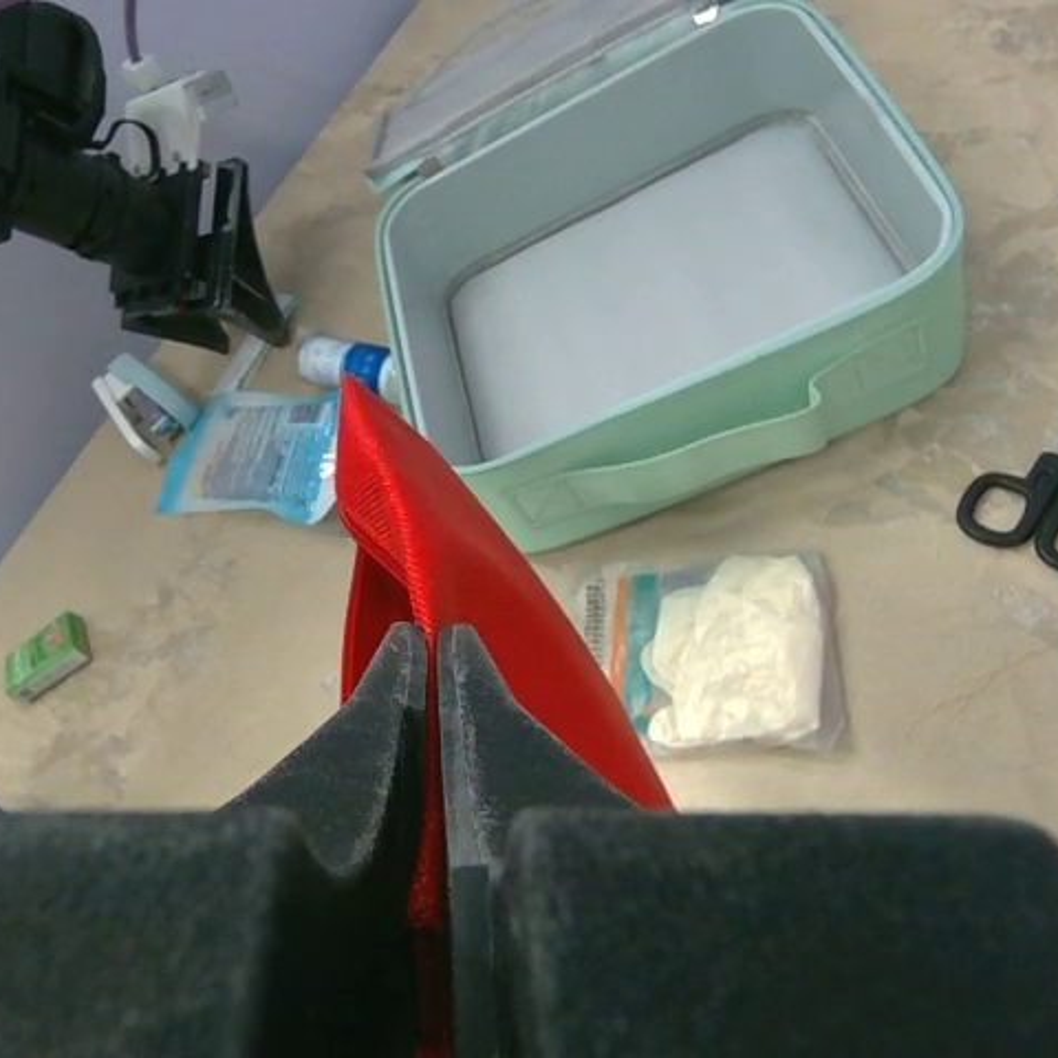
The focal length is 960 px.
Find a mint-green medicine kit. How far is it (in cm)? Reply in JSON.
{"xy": [668, 247], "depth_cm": 54.1}
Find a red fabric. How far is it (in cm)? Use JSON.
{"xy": [428, 571], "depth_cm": 15.3}
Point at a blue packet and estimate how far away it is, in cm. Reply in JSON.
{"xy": [252, 457], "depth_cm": 61.3}
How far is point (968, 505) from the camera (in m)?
0.40
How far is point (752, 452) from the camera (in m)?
0.42
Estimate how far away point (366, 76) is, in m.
0.80
